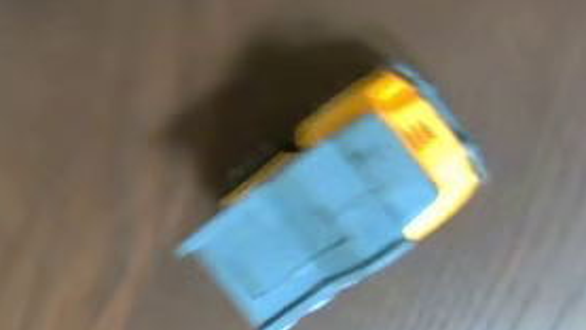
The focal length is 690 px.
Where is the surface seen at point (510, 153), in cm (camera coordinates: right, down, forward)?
(8.6, -0.4, 28.7)

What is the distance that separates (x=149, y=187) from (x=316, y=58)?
0.301 feet

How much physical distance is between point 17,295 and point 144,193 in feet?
0.27

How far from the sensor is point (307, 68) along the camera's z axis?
292mm

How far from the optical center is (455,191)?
24.7 centimetres

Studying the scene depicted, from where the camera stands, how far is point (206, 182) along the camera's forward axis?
300mm

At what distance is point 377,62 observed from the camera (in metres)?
0.29

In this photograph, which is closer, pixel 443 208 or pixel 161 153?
pixel 443 208

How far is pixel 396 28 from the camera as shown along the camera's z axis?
0.29m

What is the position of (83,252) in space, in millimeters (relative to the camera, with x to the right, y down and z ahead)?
(-98, 41, 309)

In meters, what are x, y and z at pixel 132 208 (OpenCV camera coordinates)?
(-0.073, 0.020, 0.305)

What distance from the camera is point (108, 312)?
0.31 m

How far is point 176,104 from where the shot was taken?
29.9 cm

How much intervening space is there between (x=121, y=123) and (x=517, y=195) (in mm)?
169

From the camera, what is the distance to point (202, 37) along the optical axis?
295 millimetres

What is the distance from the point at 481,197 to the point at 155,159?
5.44 inches

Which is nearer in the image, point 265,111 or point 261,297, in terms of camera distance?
point 261,297

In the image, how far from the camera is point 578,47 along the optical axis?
0.28 meters

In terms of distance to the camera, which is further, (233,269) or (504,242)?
(504,242)

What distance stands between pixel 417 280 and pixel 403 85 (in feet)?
0.29

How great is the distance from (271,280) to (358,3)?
0.12 m
